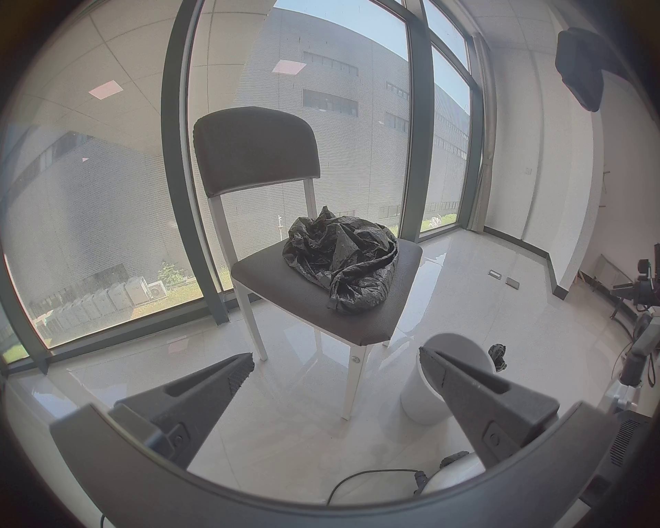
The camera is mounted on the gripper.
### Judge whether the point at (x=179, y=340) lies more than 37 cm away from the camera. (Y/N)
Y.

### I need to know: is the point at (x=225, y=200) over 100 cm from the camera? (Y/N)
N.

### The point at (x=416, y=157) is how far from the camera (centimeters)? Just the number.
116.2

### Tell me how far into the scene the point at (x=249, y=163) sits, measured from the camera. (Unit: centimeters) Just the number.
35.9

